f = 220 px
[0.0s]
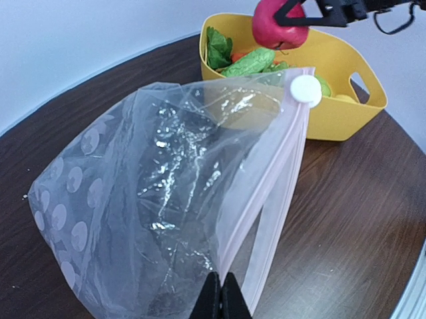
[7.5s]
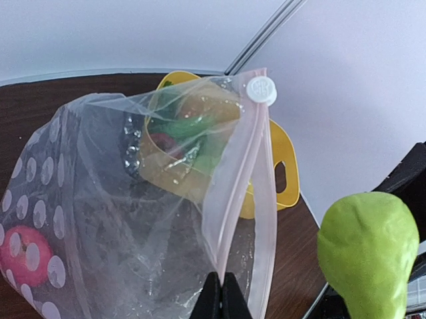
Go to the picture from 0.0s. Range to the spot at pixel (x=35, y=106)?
about 34.3cm
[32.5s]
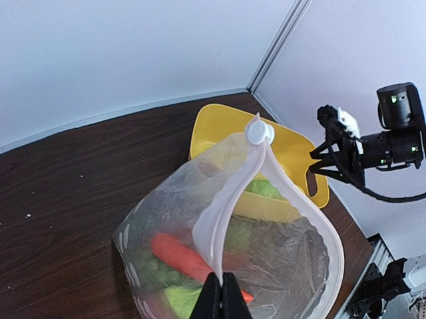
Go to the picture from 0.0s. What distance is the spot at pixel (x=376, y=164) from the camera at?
about 36.8cm
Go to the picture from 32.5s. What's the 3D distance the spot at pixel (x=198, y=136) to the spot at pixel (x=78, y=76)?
about 31.4cm
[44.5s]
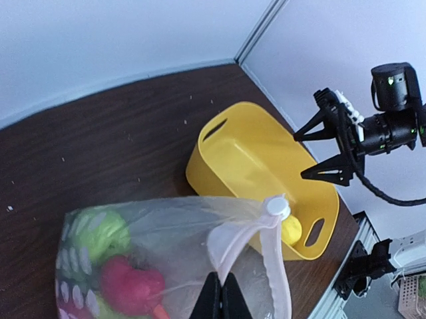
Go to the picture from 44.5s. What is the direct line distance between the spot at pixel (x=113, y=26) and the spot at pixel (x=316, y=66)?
about 55.4cm
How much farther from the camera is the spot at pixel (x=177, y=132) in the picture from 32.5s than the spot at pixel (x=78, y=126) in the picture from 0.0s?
22.1cm
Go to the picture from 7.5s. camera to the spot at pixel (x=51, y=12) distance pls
about 25.4cm
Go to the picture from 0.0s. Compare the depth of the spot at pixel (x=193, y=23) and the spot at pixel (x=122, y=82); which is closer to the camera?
the spot at pixel (x=122, y=82)
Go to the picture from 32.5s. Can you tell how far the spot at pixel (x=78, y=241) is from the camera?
about 32.7cm
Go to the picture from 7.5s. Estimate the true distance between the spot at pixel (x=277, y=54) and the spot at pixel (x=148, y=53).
about 38.6cm
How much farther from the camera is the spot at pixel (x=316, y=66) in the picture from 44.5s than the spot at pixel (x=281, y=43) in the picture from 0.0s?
35.4cm
